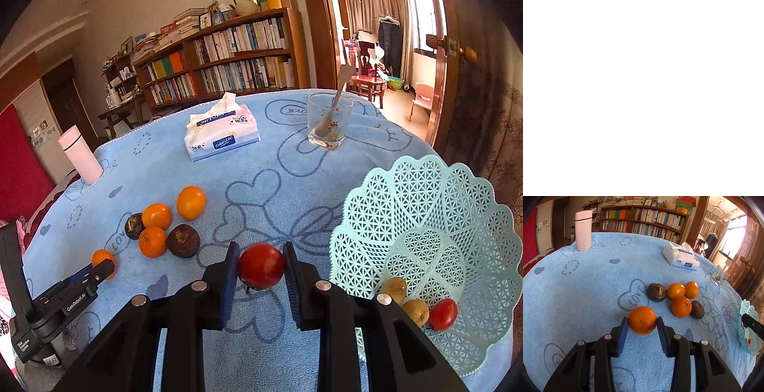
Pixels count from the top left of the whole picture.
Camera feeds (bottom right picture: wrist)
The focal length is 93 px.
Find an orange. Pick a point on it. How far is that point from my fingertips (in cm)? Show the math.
Where the fingertips would meet: pixel (642, 319), depth ≈ 13.1 cm
Orange: pixel (642, 320), depth ≈ 10.8 cm
Ahead = object depth − fingertip depth = 10.8 − 13.1 = -2.3 cm
Right of the fingertips ≈ 0.1 cm
Down from the fingertips ≈ -0.5 cm
Straight-line distance = √(ahead² + right² + down²) = √((-2.3)² + 0.1² + (-0.5)²) = 2.4 cm
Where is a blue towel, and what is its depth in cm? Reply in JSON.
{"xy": [590, 289], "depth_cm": 16.0}
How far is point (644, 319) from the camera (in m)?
0.109
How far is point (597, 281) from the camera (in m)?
0.176
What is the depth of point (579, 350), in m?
0.052
